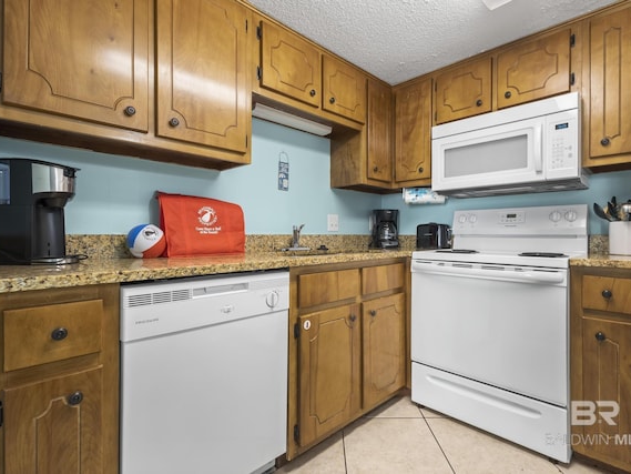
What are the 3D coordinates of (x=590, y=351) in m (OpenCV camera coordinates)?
(1.24, 0.51, 1.44)

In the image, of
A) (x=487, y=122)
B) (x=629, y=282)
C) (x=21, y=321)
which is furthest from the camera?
(x=487, y=122)

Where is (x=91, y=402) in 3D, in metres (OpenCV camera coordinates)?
(-0.63, 0.47, 0.96)

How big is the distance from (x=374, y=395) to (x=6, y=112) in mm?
1989

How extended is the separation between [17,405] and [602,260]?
2.10m

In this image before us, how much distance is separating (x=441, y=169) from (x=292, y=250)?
1.11m

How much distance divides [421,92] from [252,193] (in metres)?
1.42

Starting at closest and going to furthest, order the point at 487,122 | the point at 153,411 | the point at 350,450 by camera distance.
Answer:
1. the point at 153,411
2. the point at 350,450
3. the point at 487,122

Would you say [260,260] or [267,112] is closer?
[260,260]

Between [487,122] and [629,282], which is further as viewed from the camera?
[487,122]

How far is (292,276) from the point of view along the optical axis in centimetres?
145

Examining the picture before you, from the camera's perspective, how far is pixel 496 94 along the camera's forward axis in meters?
1.97

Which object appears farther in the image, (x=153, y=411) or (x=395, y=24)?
(x=395, y=24)

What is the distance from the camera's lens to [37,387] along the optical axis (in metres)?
0.88

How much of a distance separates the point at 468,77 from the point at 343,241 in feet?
4.56

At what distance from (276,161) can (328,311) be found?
41.2 inches

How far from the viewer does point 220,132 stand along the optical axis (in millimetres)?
1555

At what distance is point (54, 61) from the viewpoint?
3.76 feet

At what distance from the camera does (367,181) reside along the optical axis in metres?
2.33

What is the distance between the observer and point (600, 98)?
1638 mm

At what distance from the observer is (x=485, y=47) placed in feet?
6.45

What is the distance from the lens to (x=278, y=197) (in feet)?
7.04

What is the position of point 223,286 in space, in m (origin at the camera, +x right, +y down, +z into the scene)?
(-0.33, 0.18, 1.21)
